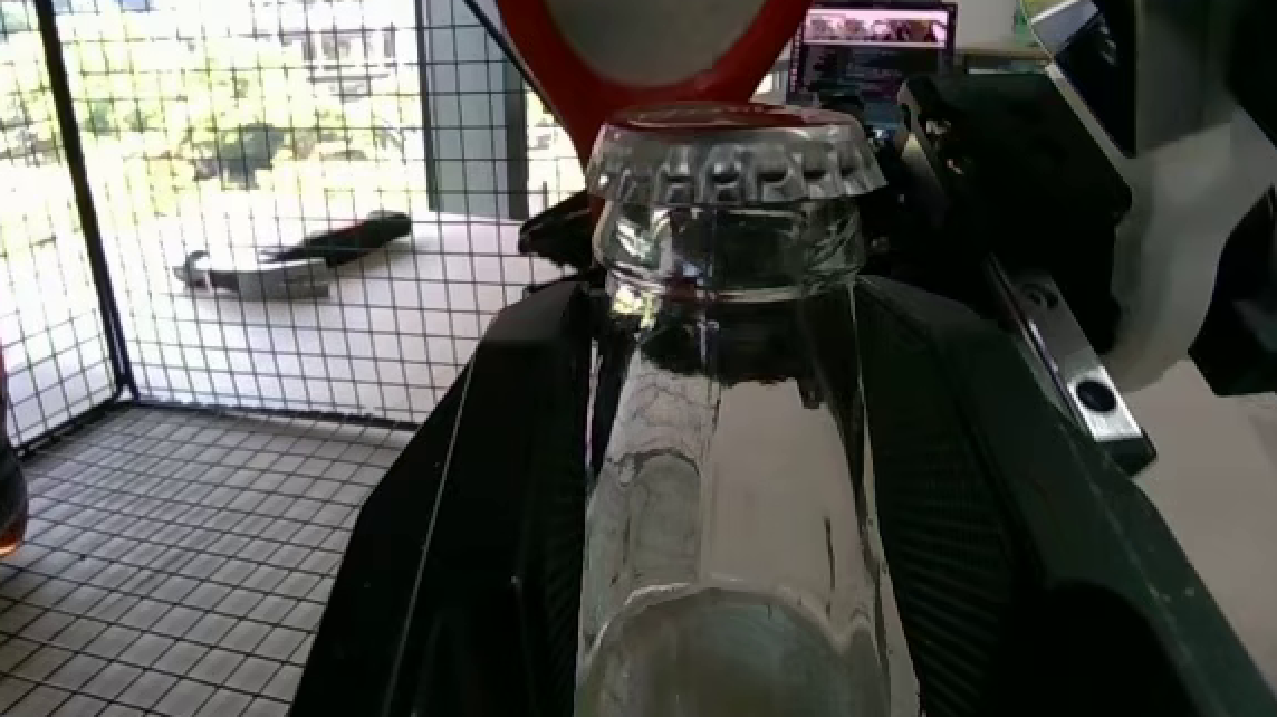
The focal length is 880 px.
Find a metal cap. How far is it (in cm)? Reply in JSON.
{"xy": [677, 153], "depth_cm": 8.8}
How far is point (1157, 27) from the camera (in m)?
0.106
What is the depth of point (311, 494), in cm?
33.6
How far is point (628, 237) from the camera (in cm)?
9.3
